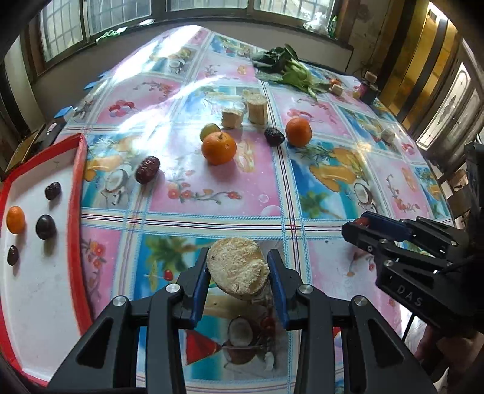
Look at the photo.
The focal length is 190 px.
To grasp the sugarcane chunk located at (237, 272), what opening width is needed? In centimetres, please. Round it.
3 centimetres.
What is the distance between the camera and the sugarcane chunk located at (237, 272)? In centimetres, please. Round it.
10 centimetres.
